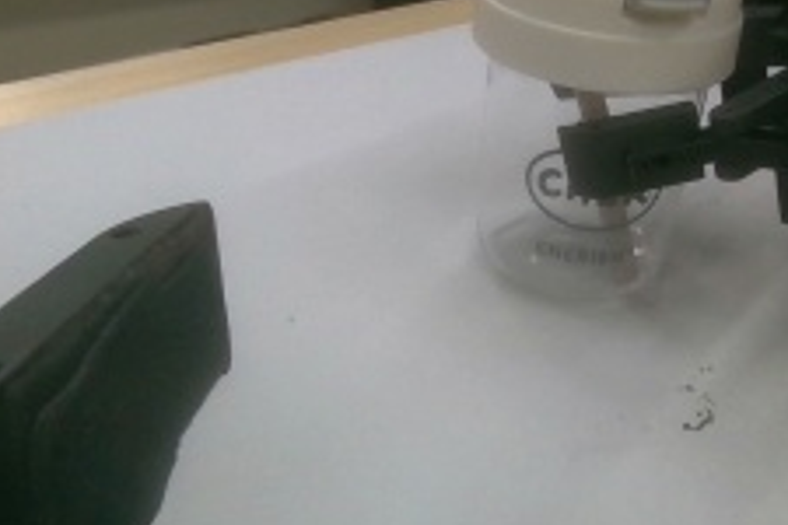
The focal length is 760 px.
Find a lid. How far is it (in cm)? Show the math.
Location: (607, 5)
Endpoints: (479, 0), (741, 22)
Span in pixels = sqrt((741 - 479)^2 + (22 - 0)^2) = 263 px
Actual span: about 7.5 cm
Depth = focal length * actual span / span in pixels = 760 * 7.5 / 263 = 21.7 cm
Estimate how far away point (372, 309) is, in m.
0.26
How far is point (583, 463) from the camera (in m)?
0.21
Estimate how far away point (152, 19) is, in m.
1.54
